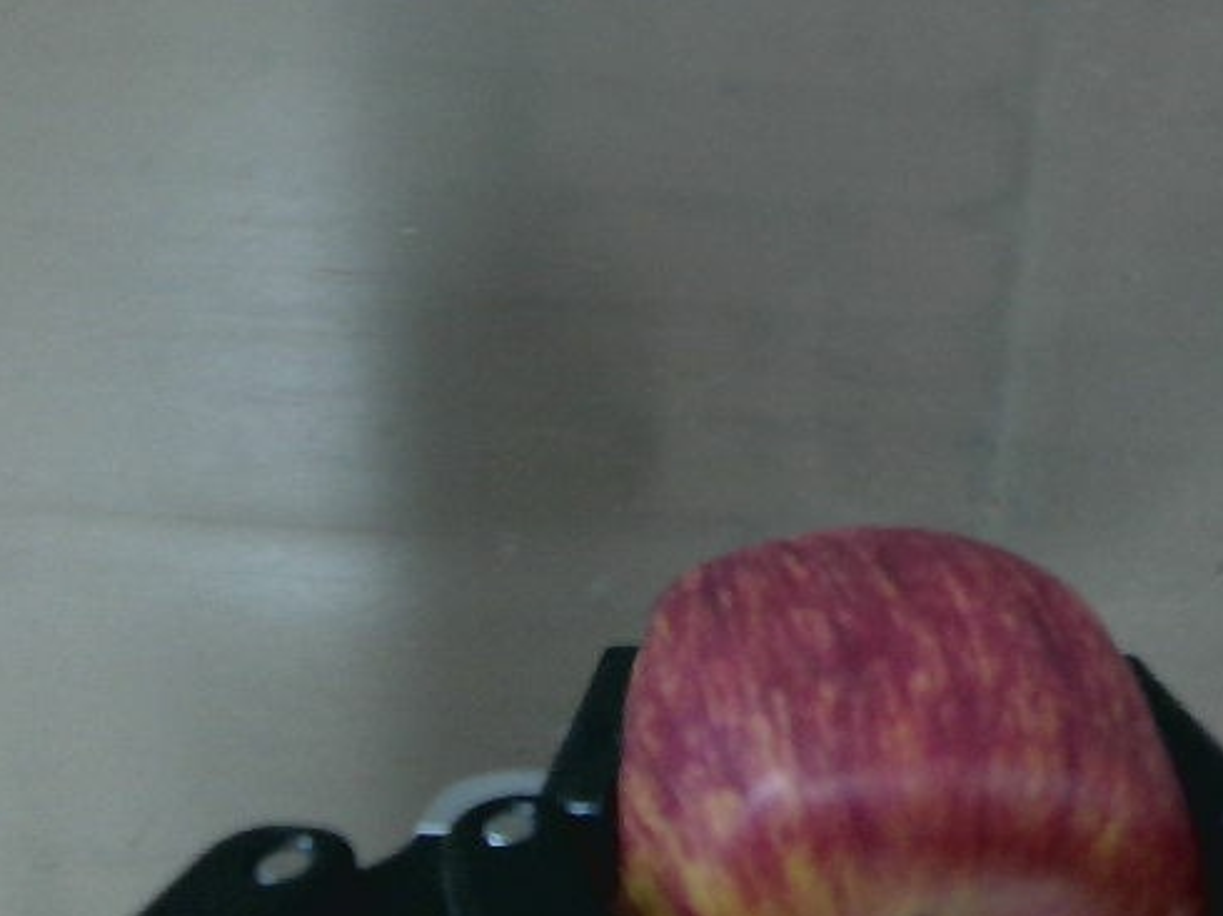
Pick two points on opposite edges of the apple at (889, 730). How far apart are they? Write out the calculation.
True span ~ 5.6 cm
Edges: (625, 730), (1154, 730)
Apparent span = 1154 - 625 = 529 px
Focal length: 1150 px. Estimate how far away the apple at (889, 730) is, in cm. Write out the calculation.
Distance = focal length * true span / apparent span = 1150 * 5.6 / 529 = 12.2 cm
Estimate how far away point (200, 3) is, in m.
0.186
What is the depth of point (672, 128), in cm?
18.7
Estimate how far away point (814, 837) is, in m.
0.109
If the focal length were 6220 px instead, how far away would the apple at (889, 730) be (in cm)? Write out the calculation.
Distance = focal length * true span / apparent span = 6220 * 5.6 / 529 = 65.8 cm
